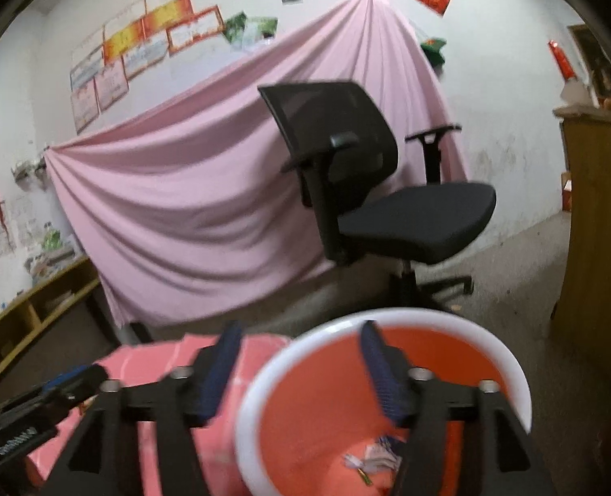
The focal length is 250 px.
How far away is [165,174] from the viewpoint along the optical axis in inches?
34.60

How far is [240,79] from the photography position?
0.795 metres

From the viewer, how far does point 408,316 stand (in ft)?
0.932

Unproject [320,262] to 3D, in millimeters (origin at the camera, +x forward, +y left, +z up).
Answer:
(1013, -63, -61)

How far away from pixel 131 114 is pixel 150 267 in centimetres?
72.6

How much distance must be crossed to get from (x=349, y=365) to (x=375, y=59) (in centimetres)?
110.0

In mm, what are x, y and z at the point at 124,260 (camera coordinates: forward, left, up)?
(908, 817, -45)

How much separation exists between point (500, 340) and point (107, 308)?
189.1cm

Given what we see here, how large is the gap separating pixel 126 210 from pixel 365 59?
1195 millimetres

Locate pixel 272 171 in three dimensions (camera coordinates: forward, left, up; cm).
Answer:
(88.7, 12.1, 28.6)

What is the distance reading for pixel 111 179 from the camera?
0.822 metres

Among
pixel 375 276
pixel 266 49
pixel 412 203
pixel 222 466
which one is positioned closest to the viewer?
pixel 222 466

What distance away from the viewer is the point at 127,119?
2.520ft

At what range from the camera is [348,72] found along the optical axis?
81.3 cm

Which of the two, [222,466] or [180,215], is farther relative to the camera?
[180,215]

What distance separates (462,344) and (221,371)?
26.2cm

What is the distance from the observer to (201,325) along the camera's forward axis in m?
1.111

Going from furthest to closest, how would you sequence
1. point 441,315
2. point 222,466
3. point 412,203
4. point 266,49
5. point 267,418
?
point 266,49 > point 412,203 > point 441,315 > point 267,418 > point 222,466

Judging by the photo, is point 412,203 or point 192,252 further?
point 192,252

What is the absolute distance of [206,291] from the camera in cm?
98.9

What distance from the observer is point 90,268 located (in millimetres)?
843

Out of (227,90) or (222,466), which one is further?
(227,90)

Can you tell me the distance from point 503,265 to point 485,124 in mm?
732
